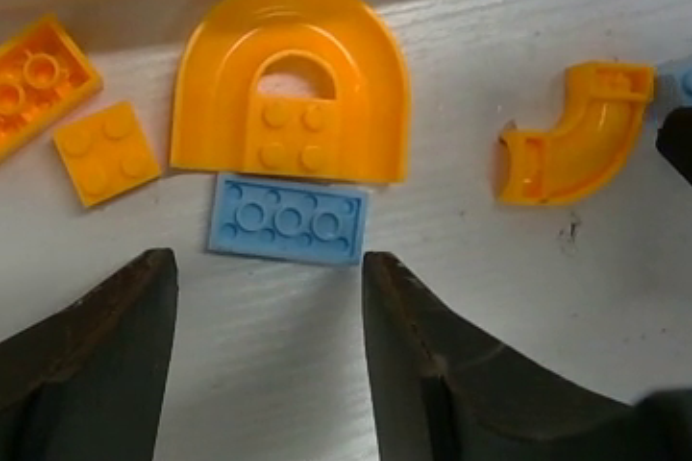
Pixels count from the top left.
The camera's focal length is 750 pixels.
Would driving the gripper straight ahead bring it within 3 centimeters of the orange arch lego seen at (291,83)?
yes

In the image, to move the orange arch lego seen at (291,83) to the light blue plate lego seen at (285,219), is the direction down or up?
down

